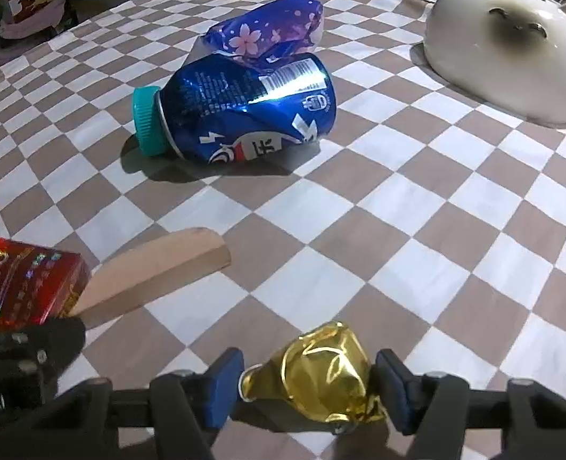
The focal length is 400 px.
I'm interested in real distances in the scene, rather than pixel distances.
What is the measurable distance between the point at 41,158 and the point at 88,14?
73.35 inches

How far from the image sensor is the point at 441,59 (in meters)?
0.323

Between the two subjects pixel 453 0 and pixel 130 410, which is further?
pixel 453 0

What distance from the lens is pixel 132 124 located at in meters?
0.298

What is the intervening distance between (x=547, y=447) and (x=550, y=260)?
0.181 m

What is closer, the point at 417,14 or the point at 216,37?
the point at 216,37

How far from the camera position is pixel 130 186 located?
248 millimetres

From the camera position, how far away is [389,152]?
258mm

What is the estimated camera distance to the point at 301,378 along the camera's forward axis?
0.395 ft

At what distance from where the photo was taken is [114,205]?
0.237 meters

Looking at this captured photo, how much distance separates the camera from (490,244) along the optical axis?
0.664 ft

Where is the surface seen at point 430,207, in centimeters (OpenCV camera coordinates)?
(8.7, -1.4, 22.2)

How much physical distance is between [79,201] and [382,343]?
209 mm

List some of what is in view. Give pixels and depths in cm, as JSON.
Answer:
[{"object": "wooden wedge", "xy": [161, 271], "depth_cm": 18.7}, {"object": "cat-shaped bowl", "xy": [515, 50], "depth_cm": 26.0}, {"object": "crushed blue can", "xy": [251, 114], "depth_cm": 22.1}, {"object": "purple wrapper", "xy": [272, 30], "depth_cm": 27.6}, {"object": "tabletop", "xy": [437, 231], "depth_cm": 21.0}, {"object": "teal cap", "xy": [146, 121], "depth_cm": 23.5}]

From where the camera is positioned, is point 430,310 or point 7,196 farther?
point 7,196

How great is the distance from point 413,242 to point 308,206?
0.063m

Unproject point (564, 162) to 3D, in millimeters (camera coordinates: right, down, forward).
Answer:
(218, -58, 250)

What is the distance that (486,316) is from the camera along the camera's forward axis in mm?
173
